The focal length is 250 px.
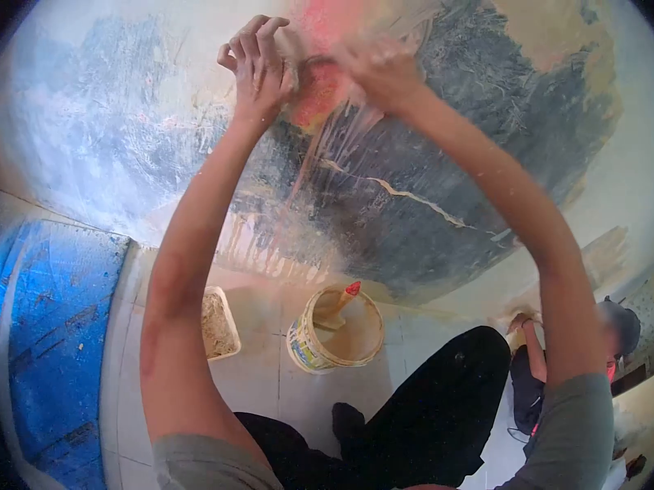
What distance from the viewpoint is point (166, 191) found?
1.396ft

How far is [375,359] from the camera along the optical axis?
0.668 meters

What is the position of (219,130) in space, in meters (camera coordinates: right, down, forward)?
(-0.167, -0.179, 0.337)

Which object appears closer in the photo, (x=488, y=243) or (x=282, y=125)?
(x=282, y=125)

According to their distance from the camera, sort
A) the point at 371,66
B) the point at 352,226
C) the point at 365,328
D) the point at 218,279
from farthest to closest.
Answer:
the point at 218,279 > the point at 365,328 > the point at 352,226 > the point at 371,66

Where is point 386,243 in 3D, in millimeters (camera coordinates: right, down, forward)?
(133, -3, 559)

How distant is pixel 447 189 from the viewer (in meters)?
0.430

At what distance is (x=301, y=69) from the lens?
0.269 m

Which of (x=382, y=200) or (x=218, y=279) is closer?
(x=382, y=200)

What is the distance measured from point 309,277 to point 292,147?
39.8 cm

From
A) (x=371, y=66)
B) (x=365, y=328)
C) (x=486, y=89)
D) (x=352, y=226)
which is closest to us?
(x=371, y=66)

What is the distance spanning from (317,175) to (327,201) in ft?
0.206

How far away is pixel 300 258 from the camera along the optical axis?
0.610 m

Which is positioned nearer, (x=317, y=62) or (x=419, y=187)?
(x=317, y=62)

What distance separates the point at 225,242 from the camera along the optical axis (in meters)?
0.560

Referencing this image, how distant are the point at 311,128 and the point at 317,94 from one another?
0.057 metres

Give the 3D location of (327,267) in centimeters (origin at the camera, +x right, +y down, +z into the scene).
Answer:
(0.2, 5.9, 64.4)

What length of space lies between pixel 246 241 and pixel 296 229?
130 millimetres

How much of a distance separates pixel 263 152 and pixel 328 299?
37.2 cm

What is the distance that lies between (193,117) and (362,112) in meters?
0.256

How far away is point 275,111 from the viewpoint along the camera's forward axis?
0.278 metres

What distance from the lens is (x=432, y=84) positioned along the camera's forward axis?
0.272m

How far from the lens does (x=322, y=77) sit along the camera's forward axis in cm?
28.0
